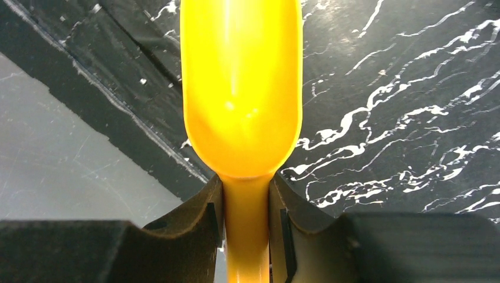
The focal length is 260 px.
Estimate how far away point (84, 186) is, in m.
0.368
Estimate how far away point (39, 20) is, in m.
0.246
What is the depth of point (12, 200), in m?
0.385
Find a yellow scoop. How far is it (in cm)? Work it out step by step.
Position in the image: (242, 33)
Edge pixels: (191, 141), (296, 141)
Span in the image = 296 − 191 = 105 px
Real span ≈ 5.2 cm
Distance = focal length × real span ÷ span in the image = 260 × 5.2 ÷ 105 = 12.9 cm
